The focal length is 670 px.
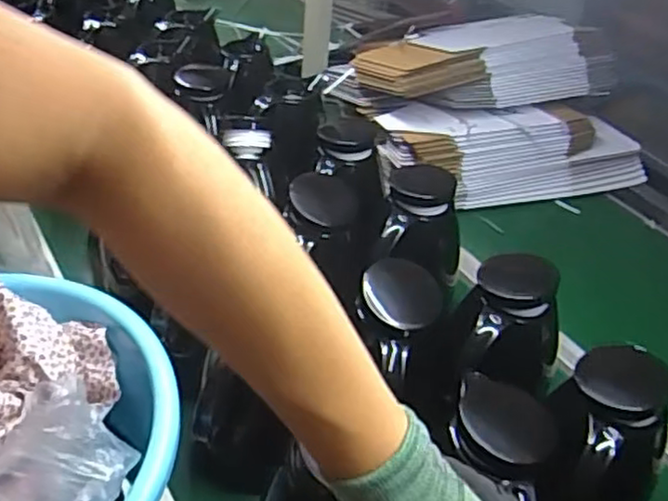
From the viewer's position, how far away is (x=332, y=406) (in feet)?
1.057

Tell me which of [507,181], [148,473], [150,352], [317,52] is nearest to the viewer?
[148,473]

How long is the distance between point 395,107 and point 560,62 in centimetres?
28.5

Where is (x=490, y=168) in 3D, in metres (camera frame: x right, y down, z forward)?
(0.252, -0.133, 1.104)

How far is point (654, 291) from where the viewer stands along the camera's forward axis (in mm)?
1047

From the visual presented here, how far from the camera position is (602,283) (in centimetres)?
106.8

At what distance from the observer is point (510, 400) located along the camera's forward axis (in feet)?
1.849

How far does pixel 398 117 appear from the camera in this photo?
1096 millimetres

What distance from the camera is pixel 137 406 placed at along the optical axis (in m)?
0.719

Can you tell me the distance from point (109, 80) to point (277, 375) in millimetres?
150

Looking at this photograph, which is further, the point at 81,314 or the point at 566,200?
the point at 566,200

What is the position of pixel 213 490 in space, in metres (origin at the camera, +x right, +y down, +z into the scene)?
(-0.128, 0.254, 0.710)

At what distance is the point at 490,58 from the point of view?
1068 millimetres

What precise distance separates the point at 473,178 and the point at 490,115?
10.4 cm

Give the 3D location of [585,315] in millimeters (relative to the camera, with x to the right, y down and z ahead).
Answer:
(383, 99, 1045)

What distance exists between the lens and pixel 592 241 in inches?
44.25

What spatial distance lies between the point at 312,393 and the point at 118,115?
15.3cm

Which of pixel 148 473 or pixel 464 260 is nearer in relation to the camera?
pixel 148 473

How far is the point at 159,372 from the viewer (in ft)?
2.077

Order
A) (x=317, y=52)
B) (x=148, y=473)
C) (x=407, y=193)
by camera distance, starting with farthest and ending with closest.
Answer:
(x=317, y=52) → (x=407, y=193) → (x=148, y=473)

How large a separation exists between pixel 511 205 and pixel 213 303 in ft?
3.056

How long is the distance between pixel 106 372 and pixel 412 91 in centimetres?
62.4

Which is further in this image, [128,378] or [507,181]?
[507,181]
